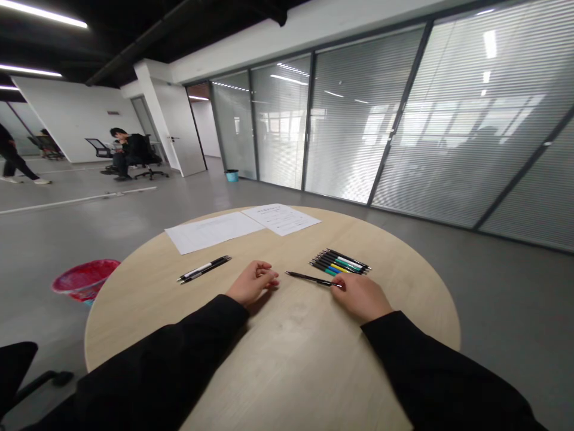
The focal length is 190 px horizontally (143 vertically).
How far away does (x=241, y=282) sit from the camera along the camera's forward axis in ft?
1.24

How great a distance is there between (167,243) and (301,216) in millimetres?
507

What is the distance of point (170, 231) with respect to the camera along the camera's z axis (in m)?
0.69

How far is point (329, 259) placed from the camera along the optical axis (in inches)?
21.62

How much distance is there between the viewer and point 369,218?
8.232 feet

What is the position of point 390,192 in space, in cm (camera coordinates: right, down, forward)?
(168.6, -49.4, 312.0)

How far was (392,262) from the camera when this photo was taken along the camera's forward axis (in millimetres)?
550

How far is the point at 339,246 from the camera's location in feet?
2.06

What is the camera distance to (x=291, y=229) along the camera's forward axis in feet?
2.34

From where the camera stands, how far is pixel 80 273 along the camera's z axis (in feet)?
3.72

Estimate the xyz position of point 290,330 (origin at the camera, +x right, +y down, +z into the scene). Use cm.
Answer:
(0.7, 28.0, 35.0)

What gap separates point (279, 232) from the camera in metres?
0.69

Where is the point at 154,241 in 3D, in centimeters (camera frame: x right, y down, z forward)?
(-43.1, 11.2, 61.6)
